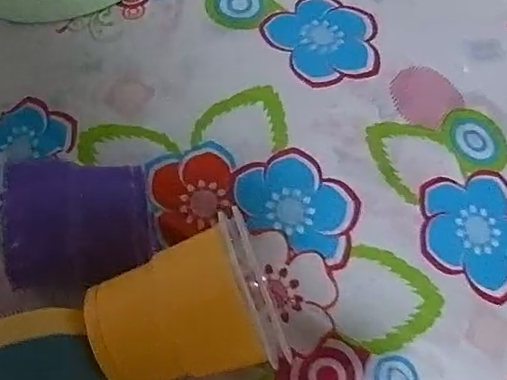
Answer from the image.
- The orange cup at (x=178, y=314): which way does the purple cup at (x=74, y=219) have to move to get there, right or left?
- Right.
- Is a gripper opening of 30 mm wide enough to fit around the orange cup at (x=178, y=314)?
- No.
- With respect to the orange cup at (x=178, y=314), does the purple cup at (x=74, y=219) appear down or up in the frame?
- Up.
